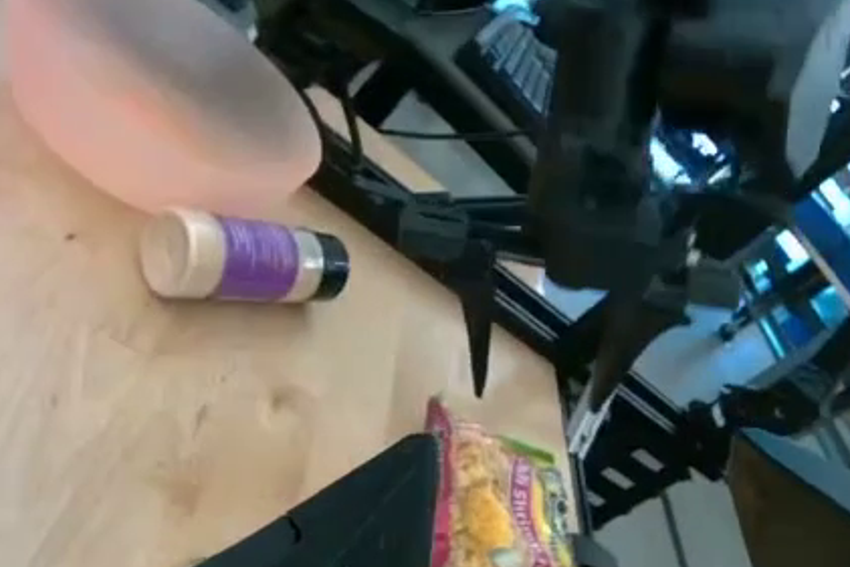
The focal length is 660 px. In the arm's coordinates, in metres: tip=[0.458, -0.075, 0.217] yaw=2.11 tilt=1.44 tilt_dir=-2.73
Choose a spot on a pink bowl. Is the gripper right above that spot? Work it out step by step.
Pink bowl: pixel (156, 99)
Spot straight below the gripper: below the image
Error right in the image ~ -0.170 m
Error up in the image ~ 0.355 m
Image right, in the arm's axes = (cos(yaw), sin(yaw)) = (cos(2.11), sin(2.11)) = (-0.513, 0.858)
Image up, in the arm's axes = (-sin(yaw), cos(yaw)) = (-0.858, -0.513)
Move = error right * image right + error up * image up = -0.170 * (-0.513, 0.858) + 0.355 * (-0.858, -0.513) = (-0.217, -0.328) m
Goal = tip + move = (0.458, -0.075) + (-0.217, -0.328) = (0.241, -0.403) m
Length of the move = sqrt((-0.217)**2 + (-0.328)**2) = 0.393 m
Lined up (within 0.02 m)? 0.393 >= 0.02, so no
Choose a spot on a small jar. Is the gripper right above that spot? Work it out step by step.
Small jar: pixel (233, 259)
Spot straight below the gripper: below the image
Error right in the image ~ -0.068 m
Error up in the image ~ 0.229 m
Image right, in the arm's axes = (cos(yaw), sin(yaw)) = (cos(2.11), sin(2.11)) = (-0.513, 0.858)
Image up, in the arm's axes = (-sin(yaw), cos(yaw)) = (-0.858, -0.513)
Move = error right * image right + error up * image up = -0.068 * (-0.513, 0.858) + 0.229 * (-0.858, -0.513) = (-0.162, -0.176) m
Goal = tip + move = (0.458, -0.075) + (-0.162, -0.176) = (0.296, -0.251) m
Length of the move = sqrt((-0.162)**2 + (-0.176)**2) = 0.239 m
Lined up (within 0.02 m)? 0.239 >= 0.02, so no
